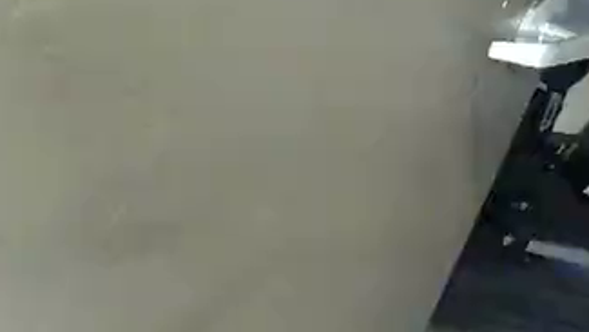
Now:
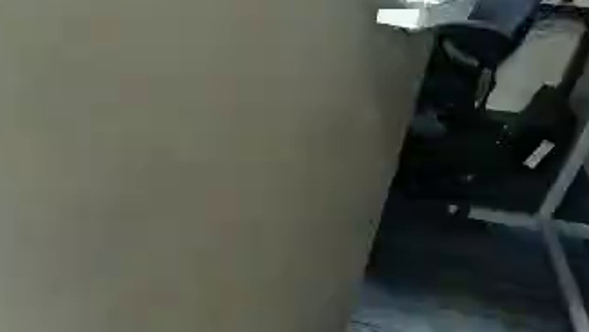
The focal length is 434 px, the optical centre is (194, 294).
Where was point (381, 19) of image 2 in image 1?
[496, 53]
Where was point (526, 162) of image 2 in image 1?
[586, 190]
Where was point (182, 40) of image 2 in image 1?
[251, 85]
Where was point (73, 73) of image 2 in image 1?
[109, 132]
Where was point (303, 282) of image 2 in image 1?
out of view
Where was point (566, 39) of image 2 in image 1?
out of view
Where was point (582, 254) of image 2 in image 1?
out of view
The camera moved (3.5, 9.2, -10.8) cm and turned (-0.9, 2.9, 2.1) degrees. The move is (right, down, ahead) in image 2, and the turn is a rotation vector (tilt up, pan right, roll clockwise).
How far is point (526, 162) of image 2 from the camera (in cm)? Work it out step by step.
In image 1: (586, 190)
Lens distortion: too large to triangulate
Depth by eye ≈ 224.5 cm
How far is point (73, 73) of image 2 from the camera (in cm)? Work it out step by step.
In image 1: (109, 132)
Lens distortion: small
With the camera's turn undone = (109, 132) rotated by (0.9, -2.9, -2.1) degrees = (79, 126)
Parallax in y = 126 - 73 = 53 px
Pixels from centre = 126 - 294 = -168 px
Depth = (focal length · move down - pixels from centre · move ahead) / parallax = (434 · 9.2 - (-168) · (-10.8)) / 53 = (3992.8 - 1814.4) / 53 = 2178.4 / 53 = 41.1 cm
